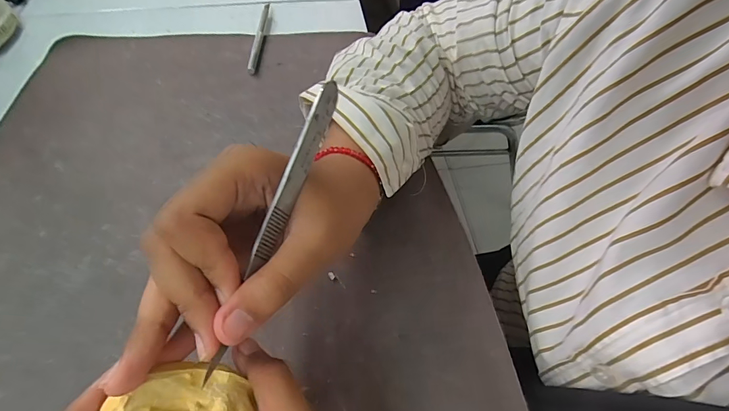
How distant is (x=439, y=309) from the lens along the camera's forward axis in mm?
251

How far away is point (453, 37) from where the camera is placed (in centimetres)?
29.6

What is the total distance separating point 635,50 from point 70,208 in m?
0.37

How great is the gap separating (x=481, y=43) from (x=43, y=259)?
1.120 feet

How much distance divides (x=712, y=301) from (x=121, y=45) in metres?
0.51

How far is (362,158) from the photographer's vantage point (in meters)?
0.22

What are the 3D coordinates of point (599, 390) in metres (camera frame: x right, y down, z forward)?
(0.124, 0.098, 0.205)

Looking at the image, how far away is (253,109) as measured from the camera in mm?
355

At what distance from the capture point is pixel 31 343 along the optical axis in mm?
235

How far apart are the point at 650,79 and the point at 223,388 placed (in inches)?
9.39

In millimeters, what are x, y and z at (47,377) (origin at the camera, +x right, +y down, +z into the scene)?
(-183, 99, 223)

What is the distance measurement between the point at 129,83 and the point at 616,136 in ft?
1.33

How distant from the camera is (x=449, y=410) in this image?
21.5cm

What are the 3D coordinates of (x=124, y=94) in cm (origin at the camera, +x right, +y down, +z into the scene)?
(-22.8, -10.5, 36.7)

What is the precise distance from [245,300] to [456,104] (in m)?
0.26

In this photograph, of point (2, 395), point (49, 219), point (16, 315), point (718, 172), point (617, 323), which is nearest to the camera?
point (718, 172)

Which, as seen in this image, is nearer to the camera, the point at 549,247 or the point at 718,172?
the point at 718,172

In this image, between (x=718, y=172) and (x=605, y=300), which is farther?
(x=605, y=300)

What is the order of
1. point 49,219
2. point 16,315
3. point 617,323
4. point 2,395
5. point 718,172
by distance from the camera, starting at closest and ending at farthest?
point 718,172, point 617,323, point 2,395, point 16,315, point 49,219

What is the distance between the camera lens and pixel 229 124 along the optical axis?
0.34 metres

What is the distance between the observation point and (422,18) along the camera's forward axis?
32.1cm

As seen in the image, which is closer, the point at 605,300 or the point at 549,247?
the point at 605,300

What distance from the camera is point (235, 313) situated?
5.69 inches
